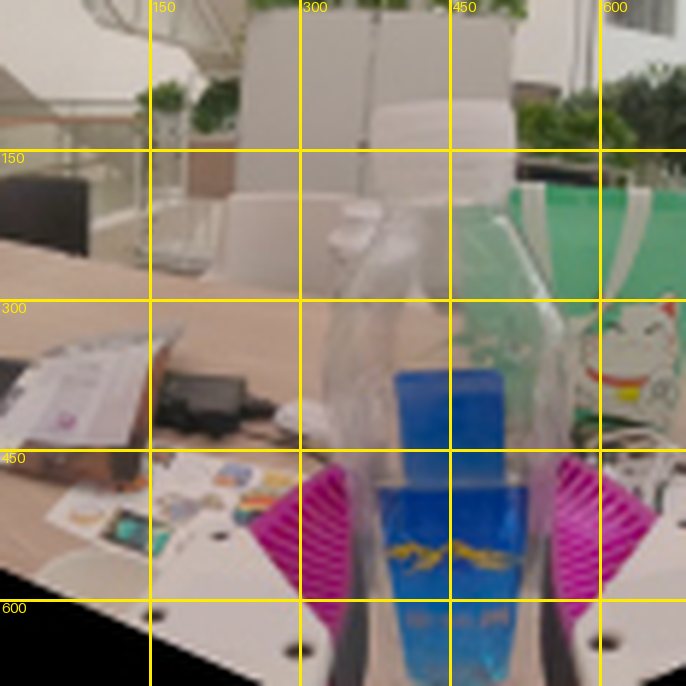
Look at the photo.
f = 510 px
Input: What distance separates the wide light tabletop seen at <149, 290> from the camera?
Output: I'd estimate 0.89 metres.
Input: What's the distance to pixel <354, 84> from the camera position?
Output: The camera is 2.61 metres from pixel <354, 84>.
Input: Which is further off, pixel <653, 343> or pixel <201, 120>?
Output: I'd go with pixel <201, 120>.
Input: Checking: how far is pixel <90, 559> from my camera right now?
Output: Pixel <90, 559> sits about 0.22 metres away.
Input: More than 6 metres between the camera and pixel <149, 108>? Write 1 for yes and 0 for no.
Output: 0
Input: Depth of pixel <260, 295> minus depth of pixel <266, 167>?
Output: -1.98 metres.
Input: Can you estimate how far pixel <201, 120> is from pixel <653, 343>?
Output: The distance is about 3.31 metres.
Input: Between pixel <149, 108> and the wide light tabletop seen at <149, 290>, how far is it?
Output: Somewhere around 2.88 metres.
